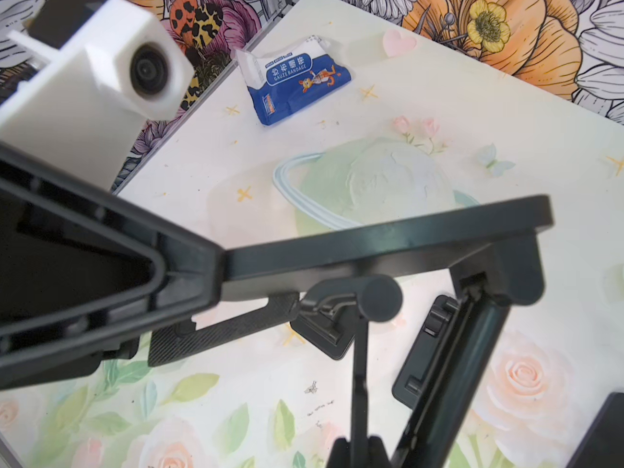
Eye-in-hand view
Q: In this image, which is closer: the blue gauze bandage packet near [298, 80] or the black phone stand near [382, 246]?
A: the black phone stand
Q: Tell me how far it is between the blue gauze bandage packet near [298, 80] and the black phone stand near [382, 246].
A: 16.8 in
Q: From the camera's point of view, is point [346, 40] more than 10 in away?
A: yes
